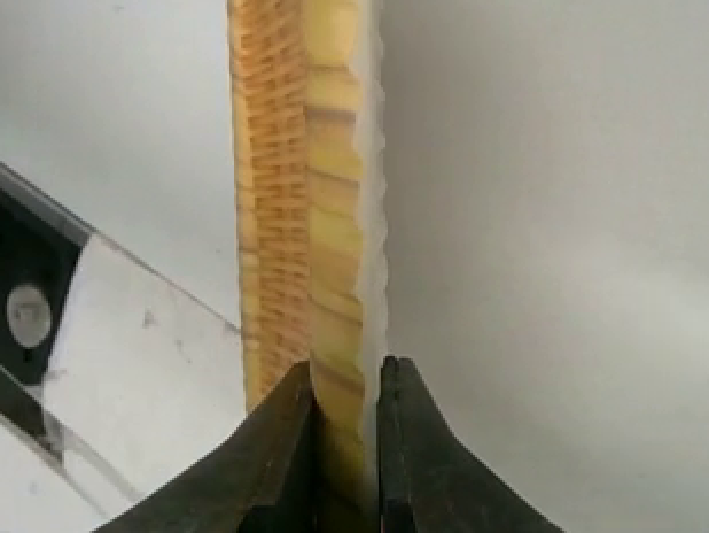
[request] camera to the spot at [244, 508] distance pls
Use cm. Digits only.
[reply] 8.7
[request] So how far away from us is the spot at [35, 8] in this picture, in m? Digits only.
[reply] 0.415
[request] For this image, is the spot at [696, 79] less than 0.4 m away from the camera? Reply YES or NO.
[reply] YES.
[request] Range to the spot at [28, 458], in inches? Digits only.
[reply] 17.1
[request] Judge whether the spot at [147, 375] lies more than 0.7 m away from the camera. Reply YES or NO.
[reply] NO.
